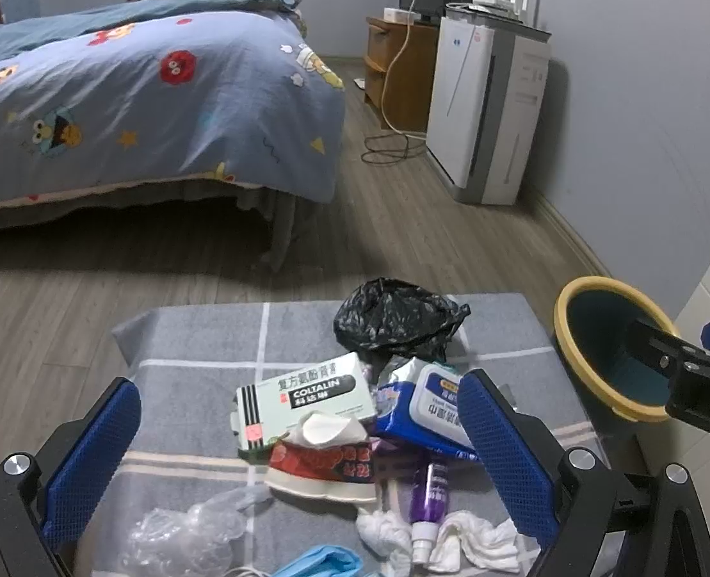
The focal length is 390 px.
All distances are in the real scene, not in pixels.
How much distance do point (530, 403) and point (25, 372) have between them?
0.872 m

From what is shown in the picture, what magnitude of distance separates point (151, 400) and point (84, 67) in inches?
29.10

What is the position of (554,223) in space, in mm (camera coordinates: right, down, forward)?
(633, -194, 1115)

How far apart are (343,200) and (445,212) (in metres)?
0.314

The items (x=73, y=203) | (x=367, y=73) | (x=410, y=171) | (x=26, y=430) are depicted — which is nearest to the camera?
(x=26, y=430)

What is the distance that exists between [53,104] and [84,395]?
63.6 cm

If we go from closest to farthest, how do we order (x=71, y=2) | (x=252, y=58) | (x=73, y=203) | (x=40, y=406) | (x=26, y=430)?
(x=26, y=430) → (x=40, y=406) → (x=252, y=58) → (x=73, y=203) → (x=71, y=2)

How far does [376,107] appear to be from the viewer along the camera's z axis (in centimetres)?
175.0

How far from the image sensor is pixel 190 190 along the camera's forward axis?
807 mm

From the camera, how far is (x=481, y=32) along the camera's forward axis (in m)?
0.896

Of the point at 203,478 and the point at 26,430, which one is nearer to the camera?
the point at 203,478

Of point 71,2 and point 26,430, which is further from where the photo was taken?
point 71,2

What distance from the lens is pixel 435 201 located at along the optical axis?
122.1cm

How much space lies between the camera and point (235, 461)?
33.6cm

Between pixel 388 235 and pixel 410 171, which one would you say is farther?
pixel 410 171

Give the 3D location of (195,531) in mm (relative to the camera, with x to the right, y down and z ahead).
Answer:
(-126, 208, 266)

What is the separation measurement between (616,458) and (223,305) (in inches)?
23.09

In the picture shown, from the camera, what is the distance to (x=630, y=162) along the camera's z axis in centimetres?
77.5

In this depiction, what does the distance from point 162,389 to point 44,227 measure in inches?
37.05

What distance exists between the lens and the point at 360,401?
0.351 metres

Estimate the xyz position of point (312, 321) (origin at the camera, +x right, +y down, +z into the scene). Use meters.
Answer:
(-0.051, 0.041, 0.480)

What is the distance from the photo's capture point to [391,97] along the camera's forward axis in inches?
62.24

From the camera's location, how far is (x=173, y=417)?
1.168ft
